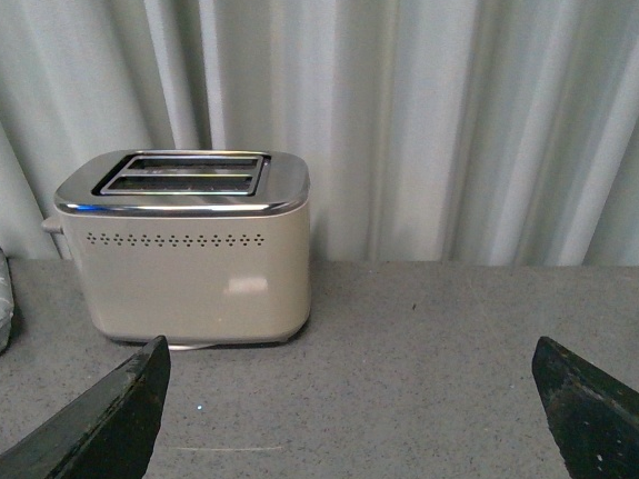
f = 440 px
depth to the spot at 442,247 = 663 mm.
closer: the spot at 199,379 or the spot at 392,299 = The spot at 199,379.
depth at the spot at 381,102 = 593 mm.
